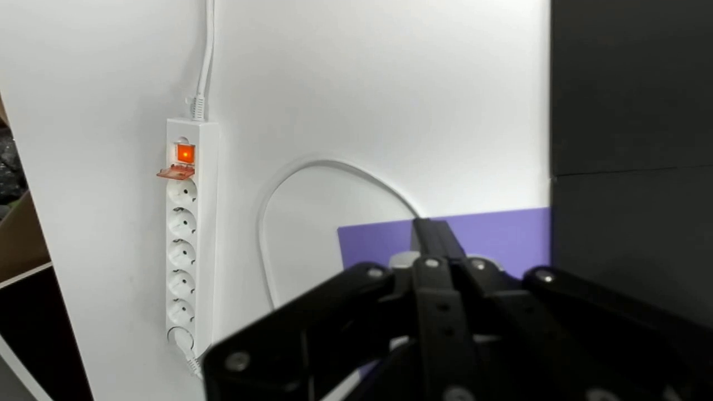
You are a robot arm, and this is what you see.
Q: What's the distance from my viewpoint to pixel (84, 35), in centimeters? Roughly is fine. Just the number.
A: 52
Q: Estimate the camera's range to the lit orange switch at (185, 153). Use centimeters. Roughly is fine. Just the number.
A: 49
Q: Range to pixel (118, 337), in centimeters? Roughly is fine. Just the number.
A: 63
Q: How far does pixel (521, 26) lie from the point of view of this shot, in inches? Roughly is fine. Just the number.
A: 17
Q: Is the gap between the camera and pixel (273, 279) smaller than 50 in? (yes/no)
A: Yes.
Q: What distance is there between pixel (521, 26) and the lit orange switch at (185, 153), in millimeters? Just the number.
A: 404
